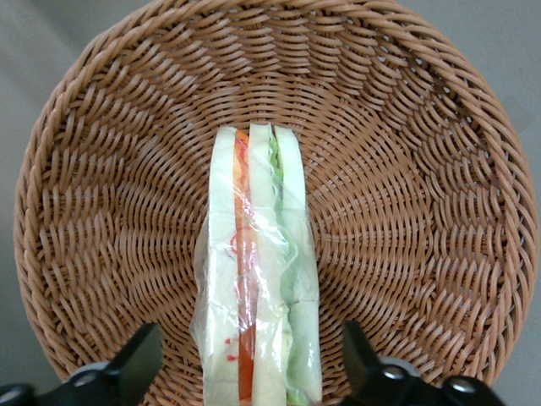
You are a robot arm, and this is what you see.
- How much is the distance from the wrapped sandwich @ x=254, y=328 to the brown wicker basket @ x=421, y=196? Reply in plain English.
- It's about 14.2 cm.
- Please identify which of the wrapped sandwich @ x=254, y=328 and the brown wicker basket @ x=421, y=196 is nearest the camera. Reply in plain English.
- The wrapped sandwich is nearer the lens.
